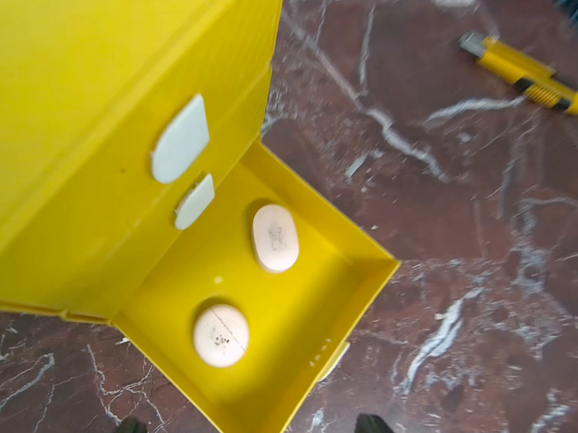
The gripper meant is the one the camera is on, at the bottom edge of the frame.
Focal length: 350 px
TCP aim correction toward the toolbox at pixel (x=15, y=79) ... 3.5 in left / 3.0 in up
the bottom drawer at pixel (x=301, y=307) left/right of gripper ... Right
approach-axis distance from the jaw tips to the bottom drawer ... 8.1 in
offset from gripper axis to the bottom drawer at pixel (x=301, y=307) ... 1.9 in right / 4.9 in down
